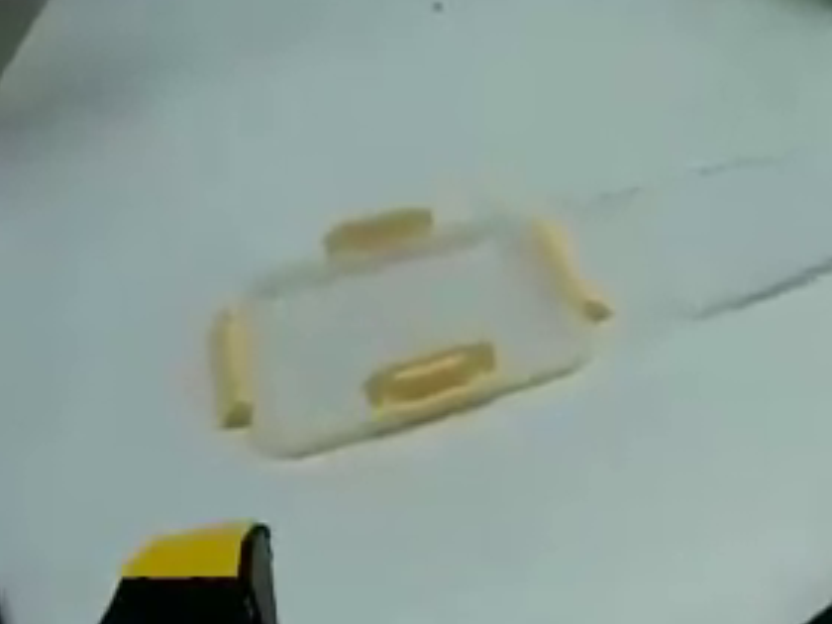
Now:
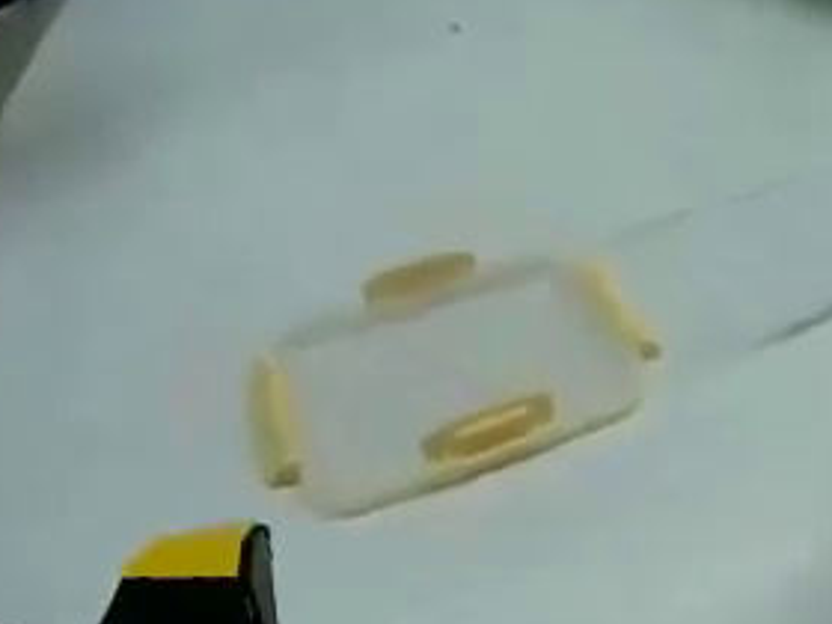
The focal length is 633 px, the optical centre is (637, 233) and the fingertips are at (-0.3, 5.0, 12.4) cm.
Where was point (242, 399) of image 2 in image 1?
[203, 346]
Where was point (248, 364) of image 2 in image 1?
[212, 313]
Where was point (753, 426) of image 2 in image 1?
[700, 389]
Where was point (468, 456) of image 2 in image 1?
[409, 401]
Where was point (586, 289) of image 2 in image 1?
[539, 251]
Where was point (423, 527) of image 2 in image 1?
[371, 472]
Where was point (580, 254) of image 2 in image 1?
[537, 217]
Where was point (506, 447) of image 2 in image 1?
[448, 394]
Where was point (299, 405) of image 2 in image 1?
[256, 352]
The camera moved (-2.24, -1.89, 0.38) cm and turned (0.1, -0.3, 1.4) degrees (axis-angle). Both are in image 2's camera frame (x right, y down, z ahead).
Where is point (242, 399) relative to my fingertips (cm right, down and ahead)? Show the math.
Same point in image 1: (203, 346)
Lens distortion: too large to triangulate
Depth ≈ 26.3 cm
Right of the camera ≈ -19.8 cm
Down from the camera ≈ 8.3 cm
From the fingertips = (right, down, depth) - fingertips = (-19.8, 8.3, 26.3) - (-0.3, 5.0, 12.4) = (-19.5, 3.3, 13.9) cm
Between the fingers? no
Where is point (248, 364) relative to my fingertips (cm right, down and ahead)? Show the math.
Same point in image 1: (212, 313)
Lens distortion: too large to triangulate
Depth ≈ 27.8 cm
Right of the camera ≈ -20.2 cm
Down from the camera ≈ 6.8 cm
From the fingertips = (right, down, depth) - fingertips = (-20.2, 6.8, 27.8) - (-0.3, 5.0, 12.4) = (-19.9, 1.8, 15.4) cm
Between the fingers? no
